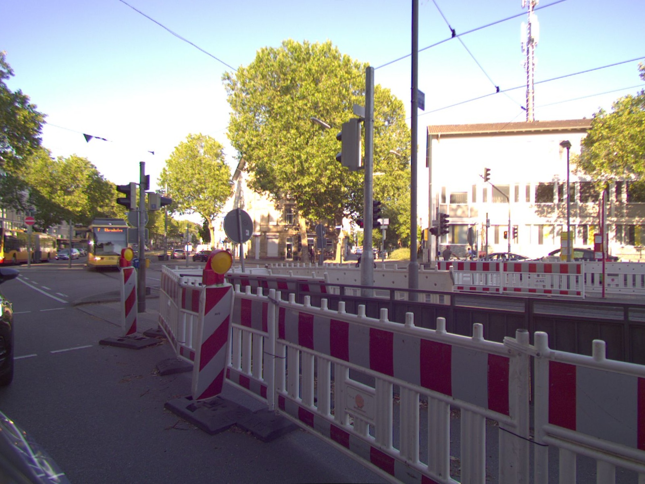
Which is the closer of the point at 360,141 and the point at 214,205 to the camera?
the point at 360,141

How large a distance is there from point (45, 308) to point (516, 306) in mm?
11754

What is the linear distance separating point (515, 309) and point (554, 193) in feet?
101

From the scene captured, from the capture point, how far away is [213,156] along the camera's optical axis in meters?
63.2

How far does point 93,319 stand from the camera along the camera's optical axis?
8.36m

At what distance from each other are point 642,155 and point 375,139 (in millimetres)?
29051

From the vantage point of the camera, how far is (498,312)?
9142mm

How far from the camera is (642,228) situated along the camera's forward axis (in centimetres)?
3388

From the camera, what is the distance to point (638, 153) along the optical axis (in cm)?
2539

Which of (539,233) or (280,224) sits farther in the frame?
(280,224)

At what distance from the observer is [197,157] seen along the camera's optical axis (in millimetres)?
63035

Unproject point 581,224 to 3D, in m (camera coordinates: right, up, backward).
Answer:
(23.28, 1.52, -35.02)

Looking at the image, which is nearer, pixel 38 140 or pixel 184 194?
pixel 38 140

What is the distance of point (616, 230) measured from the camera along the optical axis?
34370mm

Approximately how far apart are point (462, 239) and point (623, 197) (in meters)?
14.0

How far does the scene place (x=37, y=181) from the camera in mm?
63860

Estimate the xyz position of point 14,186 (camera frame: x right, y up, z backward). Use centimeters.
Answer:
(-4859, 856, -6605)

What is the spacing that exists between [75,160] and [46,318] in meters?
69.9

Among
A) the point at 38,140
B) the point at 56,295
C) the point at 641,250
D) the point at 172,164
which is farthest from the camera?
the point at 172,164

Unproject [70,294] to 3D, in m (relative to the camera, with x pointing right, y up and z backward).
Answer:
(-7.99, -1.61, -13.22)

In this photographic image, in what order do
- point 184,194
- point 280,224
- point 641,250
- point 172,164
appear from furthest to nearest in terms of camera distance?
point 184,194 > point 172,164 > point 280,224 > point 641,250

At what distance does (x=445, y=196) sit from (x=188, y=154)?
4046cm

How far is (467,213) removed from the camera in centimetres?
3698
